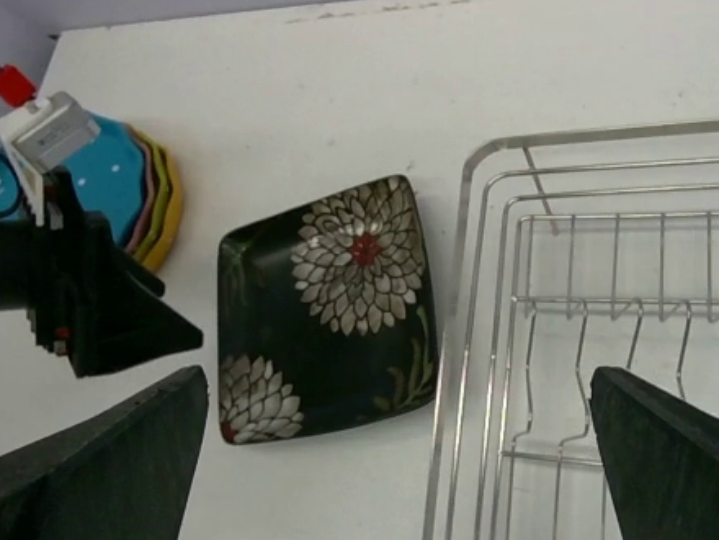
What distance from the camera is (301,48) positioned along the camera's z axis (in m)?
0.66

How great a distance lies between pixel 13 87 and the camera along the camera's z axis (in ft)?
1.29

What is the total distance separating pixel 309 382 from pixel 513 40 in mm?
337

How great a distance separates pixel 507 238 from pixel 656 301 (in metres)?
0.12

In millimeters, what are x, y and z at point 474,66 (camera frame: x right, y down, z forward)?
(101, -178, 559)

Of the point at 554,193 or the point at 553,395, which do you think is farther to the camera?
the point at 554,193

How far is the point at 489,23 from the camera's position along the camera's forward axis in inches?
22.30

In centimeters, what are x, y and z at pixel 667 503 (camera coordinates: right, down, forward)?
(5.1, 3.9, 10.2)

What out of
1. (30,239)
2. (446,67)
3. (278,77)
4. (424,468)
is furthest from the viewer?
(278,77)

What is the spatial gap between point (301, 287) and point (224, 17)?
0.36 metres

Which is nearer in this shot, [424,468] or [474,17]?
[424,468]

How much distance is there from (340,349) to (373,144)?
192 millimetres

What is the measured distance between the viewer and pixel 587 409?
1.387 ft

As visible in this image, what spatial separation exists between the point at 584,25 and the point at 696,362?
0.29m

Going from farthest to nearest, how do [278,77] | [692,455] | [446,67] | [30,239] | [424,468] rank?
[278,77] → [446,67] → [424,468] → [30,239] → [692,455]

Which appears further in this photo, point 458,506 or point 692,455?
point 458,506

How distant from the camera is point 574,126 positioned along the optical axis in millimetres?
498

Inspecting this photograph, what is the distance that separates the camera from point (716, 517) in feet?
0.28

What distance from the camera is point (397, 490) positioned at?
0.47m

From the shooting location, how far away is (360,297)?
513 mm

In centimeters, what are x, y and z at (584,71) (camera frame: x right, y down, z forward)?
(18.2, -16.0, 51.0)

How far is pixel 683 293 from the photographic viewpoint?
1.383 ft

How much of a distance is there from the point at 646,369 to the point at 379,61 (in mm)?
369
